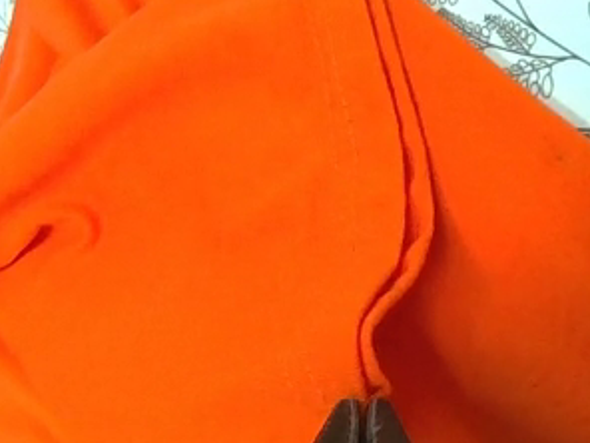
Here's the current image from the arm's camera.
Query: Which is closest to the camera between the spot at pixel (519,366) and the spot at pixel (194,364)?
Options: the spot at pixel (194,364) | the spot at pixel (519,366)
Result: the spot at pixel (519,366)
Query: which of the spot at pixel (521,328) and the spot at pixel (48,130) does the camera see from farther away
Options: the spot at pixel (48,130) | the spot at pixel (521,328)
Result: the spot at pixel (48,130)
Query: What's the depth to the spot at pixel (305,312)?
Options: 27.6 centimetres | 19.0 centimetres
Result: 19.0 centimetres
Query: The spot at pixel (48,130) to the spot at pixel (519,366), how far?
Options: 2.4 centimetres | 15.2 centimetres | 8.2 centimetres | 4.5 centimetres
Result: 15.2 centimetres
Query: What is the distance between the camera and the spot at pixel (64,220)?
Options: 12.3 centimetres | 25.0 centimetres
Result: 25.0 centimetres
